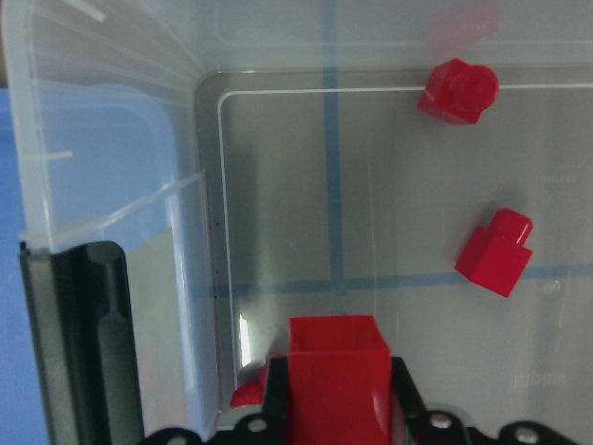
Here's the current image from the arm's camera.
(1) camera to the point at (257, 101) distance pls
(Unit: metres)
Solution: 0.297
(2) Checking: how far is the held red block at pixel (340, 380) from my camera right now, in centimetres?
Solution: 12.9
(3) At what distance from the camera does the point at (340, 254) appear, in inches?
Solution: 12.6
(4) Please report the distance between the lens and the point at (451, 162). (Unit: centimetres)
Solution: 30.8
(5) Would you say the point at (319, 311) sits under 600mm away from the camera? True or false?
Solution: True.
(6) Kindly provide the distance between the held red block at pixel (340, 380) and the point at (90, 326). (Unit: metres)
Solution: 0.087
